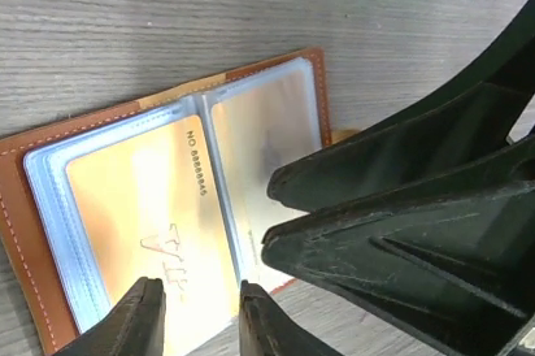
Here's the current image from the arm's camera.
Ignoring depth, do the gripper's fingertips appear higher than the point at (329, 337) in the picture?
yes

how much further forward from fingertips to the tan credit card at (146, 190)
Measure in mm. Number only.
45

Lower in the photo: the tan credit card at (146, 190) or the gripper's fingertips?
the gripper's fingertips

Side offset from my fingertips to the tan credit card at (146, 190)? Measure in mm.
19 to the left

